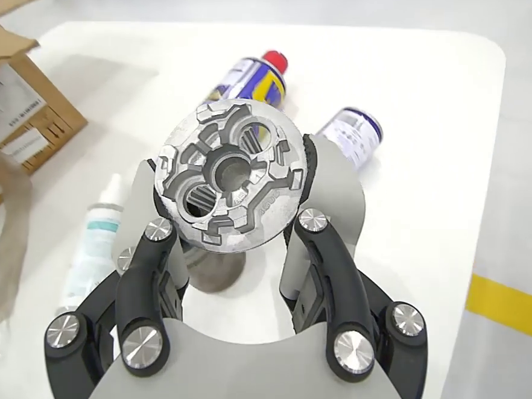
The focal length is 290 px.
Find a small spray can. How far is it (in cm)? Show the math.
Pixel: (351, 129)
Edge pixels: (335, 115), (373, 151)
Span in the image = √((373 − 335)² + (151 − 115)²) = 52 px
Actual span ≈ 4.2 cm
Distance = focal length × actual span / span in the image = 290 × 4.2 / 52 = 23.4 cm
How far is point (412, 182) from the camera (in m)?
0.224
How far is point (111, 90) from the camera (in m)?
0.481
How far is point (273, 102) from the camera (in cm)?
28.1
